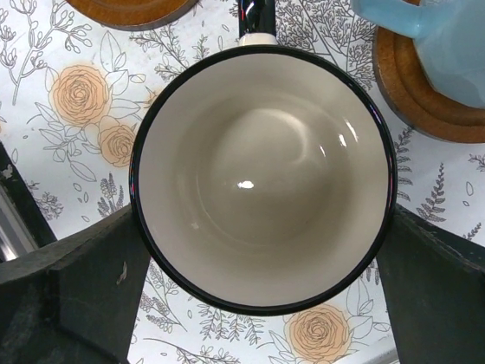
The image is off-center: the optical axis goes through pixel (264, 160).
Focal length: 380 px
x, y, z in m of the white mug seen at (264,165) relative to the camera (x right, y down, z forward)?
(0.000, 0.002, 0.147)
